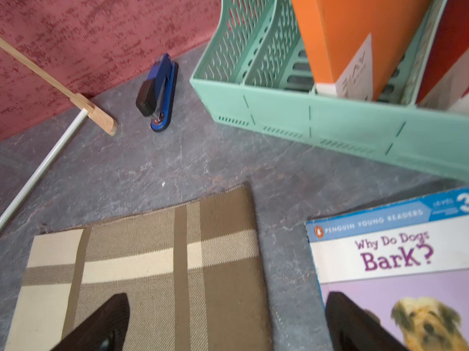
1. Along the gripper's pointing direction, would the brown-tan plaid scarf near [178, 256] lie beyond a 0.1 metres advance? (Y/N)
Y
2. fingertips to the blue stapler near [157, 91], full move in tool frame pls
left by 0.126 metres; up by 0.060 metres; forward by 0.358 metres
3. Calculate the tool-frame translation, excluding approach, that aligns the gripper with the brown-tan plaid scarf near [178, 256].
left by 0.066 metres; down by 0.128 metres
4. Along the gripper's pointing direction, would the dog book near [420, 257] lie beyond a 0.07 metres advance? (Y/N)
Y
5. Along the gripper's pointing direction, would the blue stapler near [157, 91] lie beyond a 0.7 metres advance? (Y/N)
N
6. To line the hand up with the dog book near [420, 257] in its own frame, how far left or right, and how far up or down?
right by 0.180 metres; down by 0.055 metres
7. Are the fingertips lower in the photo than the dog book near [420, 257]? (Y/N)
Y
